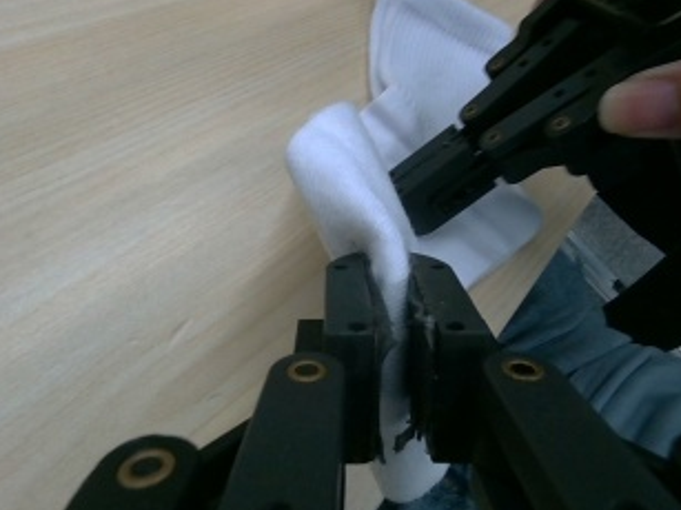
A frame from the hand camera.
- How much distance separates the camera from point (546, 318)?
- 0.278 m
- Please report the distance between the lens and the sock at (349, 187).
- 0.108 m
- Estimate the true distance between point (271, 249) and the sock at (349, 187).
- 0.069 m
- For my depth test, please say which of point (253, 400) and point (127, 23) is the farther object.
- point (127, 23)
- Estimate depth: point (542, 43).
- 0.167 m
